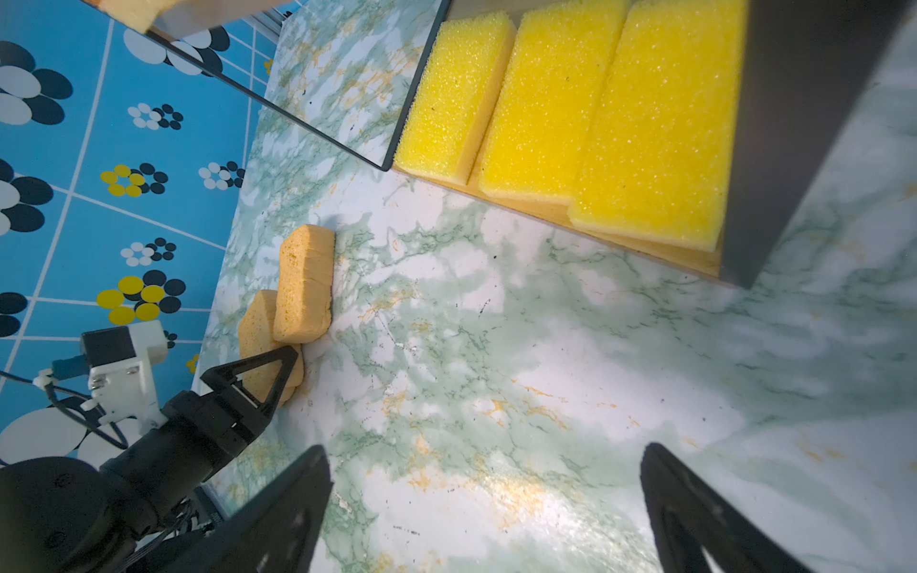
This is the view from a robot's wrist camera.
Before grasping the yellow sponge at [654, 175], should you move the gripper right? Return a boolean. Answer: True
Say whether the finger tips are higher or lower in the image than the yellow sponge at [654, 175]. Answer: Lower.
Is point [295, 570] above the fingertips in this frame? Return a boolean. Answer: False.
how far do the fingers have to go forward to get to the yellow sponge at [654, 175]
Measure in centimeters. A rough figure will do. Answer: 9 cm.
